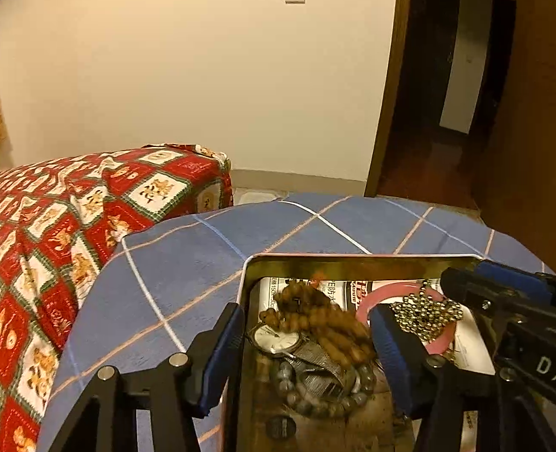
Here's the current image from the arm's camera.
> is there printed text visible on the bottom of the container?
Yes, some printed lettering shows under the items.
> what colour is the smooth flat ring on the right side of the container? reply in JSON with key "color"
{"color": "pink"}
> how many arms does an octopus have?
Eight arms
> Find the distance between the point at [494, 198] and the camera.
46.6 in
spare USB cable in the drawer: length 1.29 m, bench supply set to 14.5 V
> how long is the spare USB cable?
1.29 m
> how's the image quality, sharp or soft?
A bit soft and grainy
